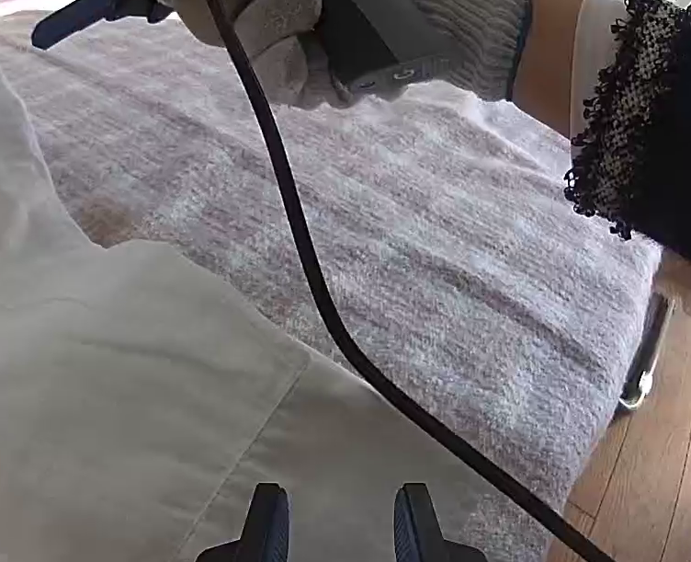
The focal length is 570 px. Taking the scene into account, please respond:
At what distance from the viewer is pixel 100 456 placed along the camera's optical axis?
0.510ft

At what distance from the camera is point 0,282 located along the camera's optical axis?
0.199m

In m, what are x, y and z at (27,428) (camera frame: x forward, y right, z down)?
(0.155, -0.101, 0.044)

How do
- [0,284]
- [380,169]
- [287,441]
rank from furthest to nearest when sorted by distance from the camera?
[380,169], [0,284], [287,441]

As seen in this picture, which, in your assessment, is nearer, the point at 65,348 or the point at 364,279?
the point at 65,348

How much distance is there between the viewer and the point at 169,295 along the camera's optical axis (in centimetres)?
20.2

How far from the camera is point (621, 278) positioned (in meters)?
0.293

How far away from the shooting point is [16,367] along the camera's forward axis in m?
0.169

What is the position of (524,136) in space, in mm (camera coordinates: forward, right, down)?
(399, 131, -109)

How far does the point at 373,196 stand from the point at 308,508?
17.6cm

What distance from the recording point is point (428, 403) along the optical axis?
0.657 feet

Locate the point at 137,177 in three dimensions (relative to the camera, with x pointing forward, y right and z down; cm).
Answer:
(26.7, -10.2, -5.3)

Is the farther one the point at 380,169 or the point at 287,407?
the point at 380,169

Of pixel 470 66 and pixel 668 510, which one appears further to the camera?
pixel 668 510

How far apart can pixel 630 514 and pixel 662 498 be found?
0.255 feet

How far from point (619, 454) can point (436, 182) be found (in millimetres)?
663

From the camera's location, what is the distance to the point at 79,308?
19.2 cm

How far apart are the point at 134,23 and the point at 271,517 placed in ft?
1.499

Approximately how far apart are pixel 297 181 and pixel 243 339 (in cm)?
11.9

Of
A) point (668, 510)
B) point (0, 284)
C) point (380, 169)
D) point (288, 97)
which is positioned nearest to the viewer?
point (0, 284)

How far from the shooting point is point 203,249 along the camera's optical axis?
0.778ft

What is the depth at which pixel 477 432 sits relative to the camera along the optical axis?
192mm

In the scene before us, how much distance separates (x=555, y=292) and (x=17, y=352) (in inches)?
9.26
